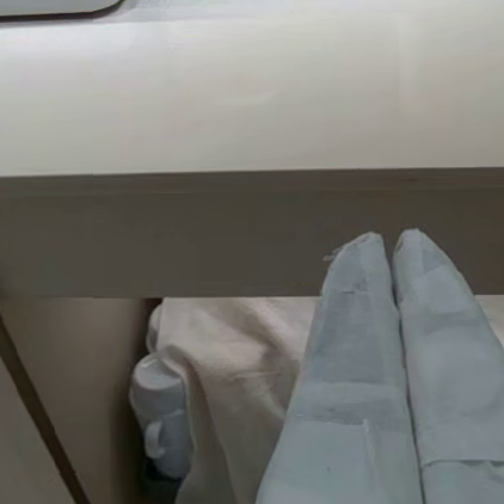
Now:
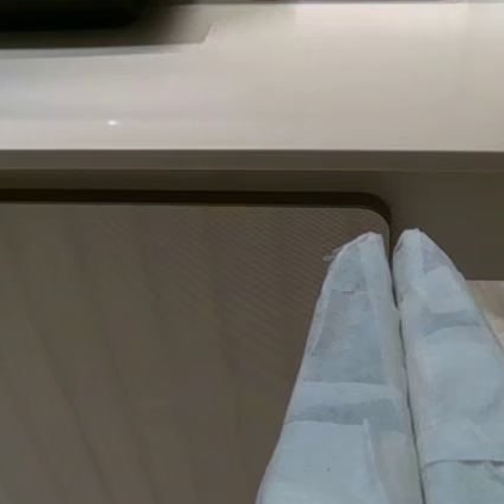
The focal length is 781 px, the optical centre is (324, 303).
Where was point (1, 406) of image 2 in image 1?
out of view
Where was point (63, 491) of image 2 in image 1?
out of view
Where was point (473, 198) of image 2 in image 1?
[24, 222]
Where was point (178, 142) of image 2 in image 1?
out of view
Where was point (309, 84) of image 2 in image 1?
out of view
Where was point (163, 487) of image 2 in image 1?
out of view
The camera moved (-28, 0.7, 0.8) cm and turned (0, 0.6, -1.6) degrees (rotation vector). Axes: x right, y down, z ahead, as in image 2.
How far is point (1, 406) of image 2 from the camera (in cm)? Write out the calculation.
Same point in image 1: out of view, so can't triangulate
Estimated depth ~ 62.7 cm
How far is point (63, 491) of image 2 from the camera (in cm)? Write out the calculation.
Same point in image 1: out of view, so can't triangulate
Estimated depth ~ 71.1 cm
